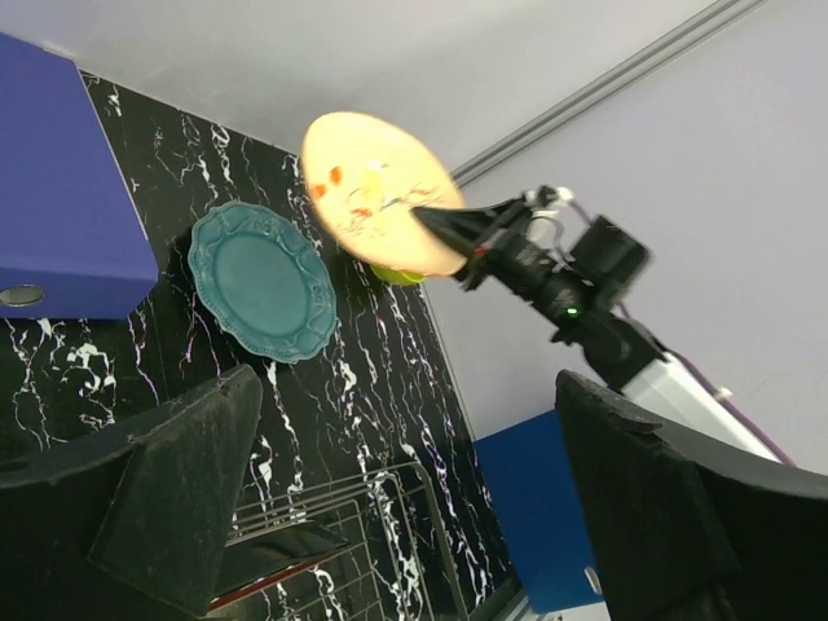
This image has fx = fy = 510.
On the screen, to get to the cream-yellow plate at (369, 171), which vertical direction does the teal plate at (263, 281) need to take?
Up.
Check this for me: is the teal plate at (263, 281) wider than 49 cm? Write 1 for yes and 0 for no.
0
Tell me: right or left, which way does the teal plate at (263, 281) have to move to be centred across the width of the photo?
Right.
